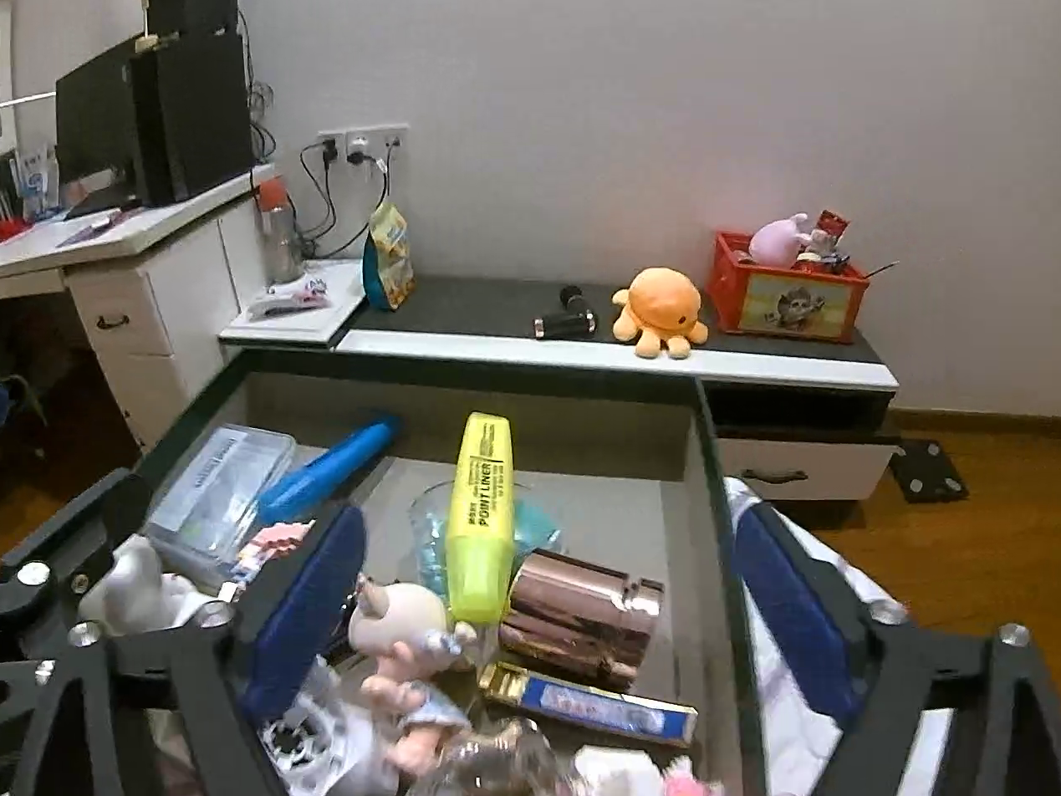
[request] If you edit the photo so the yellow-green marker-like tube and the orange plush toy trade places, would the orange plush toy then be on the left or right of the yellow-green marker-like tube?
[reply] left
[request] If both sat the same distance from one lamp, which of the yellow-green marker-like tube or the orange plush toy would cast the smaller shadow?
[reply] the yellow-green marker-like tube
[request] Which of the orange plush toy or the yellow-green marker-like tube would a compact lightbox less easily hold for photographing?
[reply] the orange plush toy
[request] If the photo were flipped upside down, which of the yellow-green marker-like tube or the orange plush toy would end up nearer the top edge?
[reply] the yellow-green marker-like tube
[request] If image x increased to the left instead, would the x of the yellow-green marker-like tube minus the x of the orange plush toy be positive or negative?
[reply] positive
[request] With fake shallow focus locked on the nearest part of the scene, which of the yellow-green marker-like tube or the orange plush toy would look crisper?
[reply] the yellow-green marker-like tube
